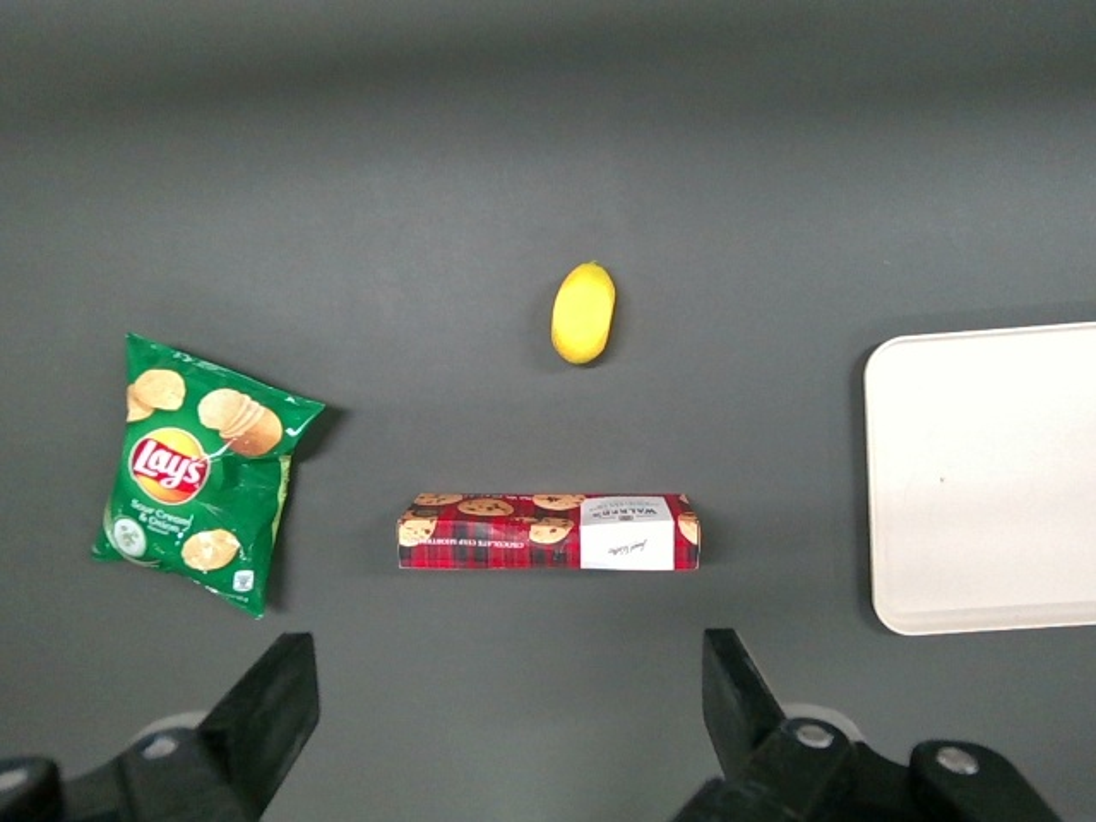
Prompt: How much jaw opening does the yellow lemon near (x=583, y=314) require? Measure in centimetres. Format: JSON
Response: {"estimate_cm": 5.1}

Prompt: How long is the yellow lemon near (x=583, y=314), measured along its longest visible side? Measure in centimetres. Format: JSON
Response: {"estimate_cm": 8.4}

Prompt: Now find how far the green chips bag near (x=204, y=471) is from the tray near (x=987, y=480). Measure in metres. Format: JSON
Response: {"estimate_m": 0.668}

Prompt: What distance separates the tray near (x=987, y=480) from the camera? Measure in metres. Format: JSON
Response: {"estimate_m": 0.579}

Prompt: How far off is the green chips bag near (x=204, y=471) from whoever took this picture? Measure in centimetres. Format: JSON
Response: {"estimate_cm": 54.3}

